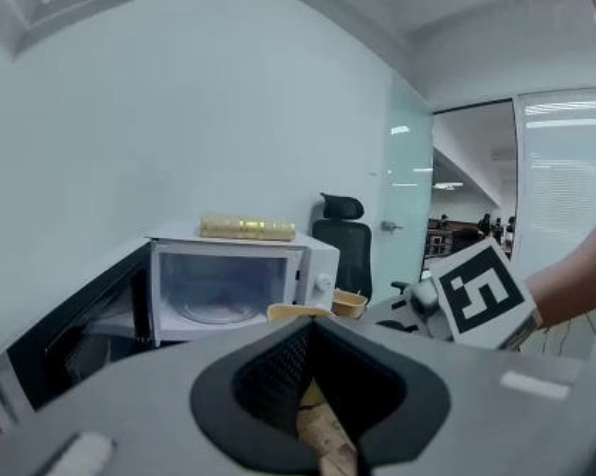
Q1. How much further from the camera does the spot at pixel column 144, row 228 appear to be than the microwave @ column 226, row 281?
A1. 20.5 cm

Q2. what depth is the spot at pixel column 436, row 87 at
A2. 177.0 cm

Q3. Guess how far the spot at pixel column 145, row 136 is from the lens.
A3. 77.2 cm

Q4. Of the two, the spot at pixel column 495, row 258 and the spot at pixel column 169, row 167, which one is farther back?
A4. The spot at pixel column 169, row 167

Q5. What distance is there between the spot at pixel column 145, row 136 and the microwave @ column 226, row 281?
A5. 73.0 cm

Q6. distance the spot at pixel column 250, row 72 and the spot at pixel column 495, row 258
A6. 126.5 cm

Q7. Depth estimate for the spot at pixel column 339, row 231, please.
A7. 124.7 cm

